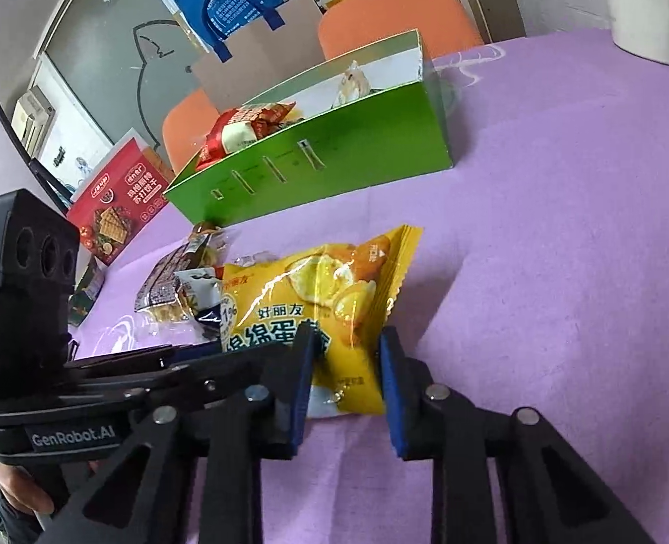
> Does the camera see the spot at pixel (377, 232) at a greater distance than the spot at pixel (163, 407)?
yes
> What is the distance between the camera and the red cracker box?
The camera is 47.2 cm from the red cracker box.
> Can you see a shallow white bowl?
no
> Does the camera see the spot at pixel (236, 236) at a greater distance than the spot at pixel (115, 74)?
no
